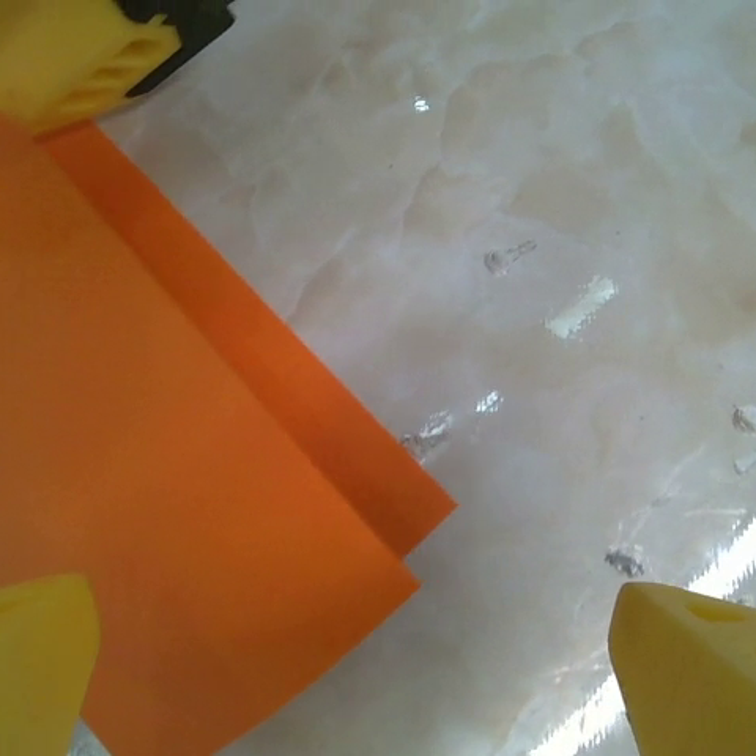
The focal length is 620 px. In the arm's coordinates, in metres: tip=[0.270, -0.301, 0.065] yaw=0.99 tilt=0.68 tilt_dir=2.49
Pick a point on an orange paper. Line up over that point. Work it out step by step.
Orange paper: pixel (48, 402)
Spot straight below the gripper: (351, 598)
Error right in the picture ≈ -0.060 m
Error up in the picture ≈ 0.035 m
Picture right, in the arm's axes = (cos(yaw), sin(yaw)) = (cos(0.99), sin(0.99)) = (0.549, 0.836)
Picture up, in the arm's axes = (-sin(yaw), cos(yaw)) = (-0.836, 0.549)
Move = error right × picture right + error up × picture up = -0.060 × (0.549, 0.836) + 0.035 × (-0.836, 0.549) = (-0.062, -0.031) m
New position = tip + move = (0.270, -0.301) + (-0.062, -0.031) = (0.208, -0.332) m
Distance to move = √((-0.062)² + (-0.031)²) = 0.069 m
Lined up before moving (within 0.02 m)? 0.069 ≥ 0.02, so no
